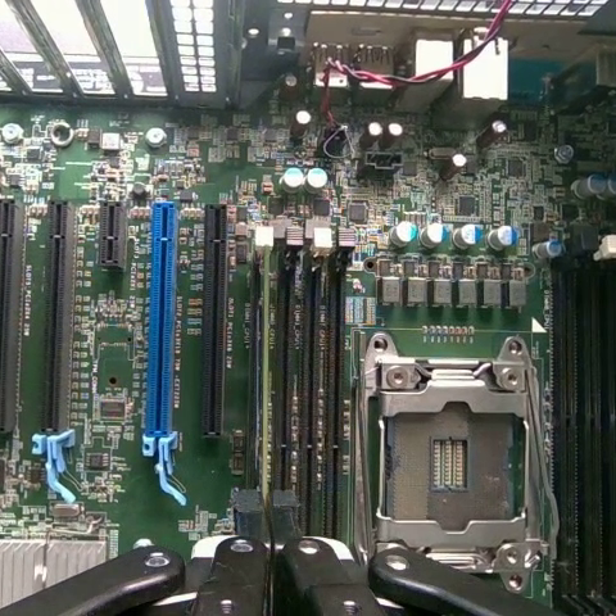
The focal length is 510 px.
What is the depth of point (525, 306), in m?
0.208
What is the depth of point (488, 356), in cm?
20.7
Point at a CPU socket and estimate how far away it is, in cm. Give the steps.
Pixel: (453, 449)
Opposite edges: (372, 463), (544, 460)
Apparent span = √((544 − 372)² + (463 − 460)²) = 172 px
True span ≈ 7.1 cm
Distance = focal length × true span / apparent span = 510 × 7.1 / 172 = 21.1 cm
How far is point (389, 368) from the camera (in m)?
0.201
